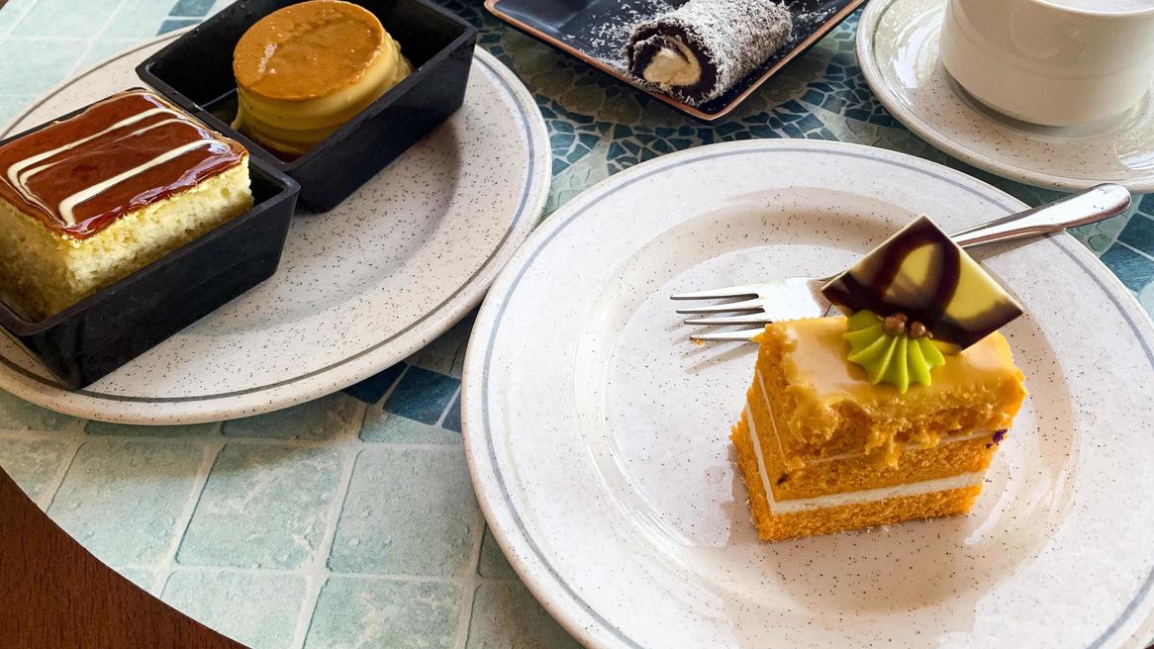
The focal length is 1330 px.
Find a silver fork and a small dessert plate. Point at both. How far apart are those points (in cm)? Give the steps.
Silver fork: pixel (817, 305), depth: about 44.5 cm
Small dessert plate: pixel (1047, 155), depth: about 48.8 cm
Gap in the image plane: about 10.4 cm
Depth gap = 48.8 - 44.5 = 4.3 cm
Straight-line distance = sqrt(gap in the image plane^2 + depth gap^2) = sqrt(10.4^2 + 4.3^2) = 11.3 cm
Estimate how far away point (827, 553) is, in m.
0.393
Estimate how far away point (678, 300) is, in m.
0.450
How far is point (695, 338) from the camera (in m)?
0.443
